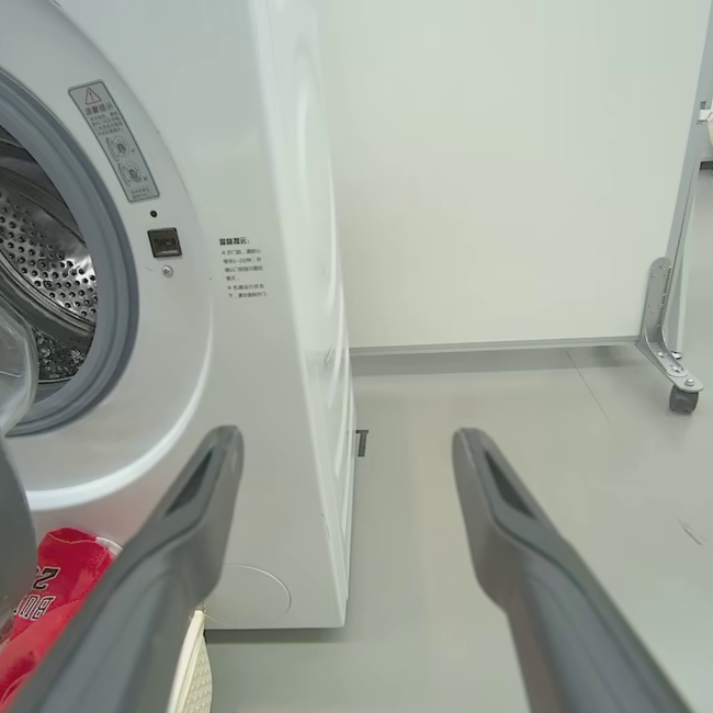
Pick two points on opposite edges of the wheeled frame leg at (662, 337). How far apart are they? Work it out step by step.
Physical size: about 24.0 cm
Edge pixels: (649, 281), (681, 412)
Size in pixels = sqrt((681 - 649)^2 + (412 - 281)^2) = 135 px
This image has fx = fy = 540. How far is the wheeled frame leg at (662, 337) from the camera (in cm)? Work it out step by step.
Distance from the camera = focal length * physical size / size in pixels = 540 * 24.0 / 135 = 96.0 cm
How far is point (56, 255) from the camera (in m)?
0.702
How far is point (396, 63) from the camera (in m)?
0.789
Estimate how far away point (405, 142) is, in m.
0.846
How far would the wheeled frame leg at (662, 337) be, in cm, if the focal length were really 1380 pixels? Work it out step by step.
Distance from the camera = focal length * physical size / size in pixels = 1380 * 24.0 / 135 = 245.3 cm
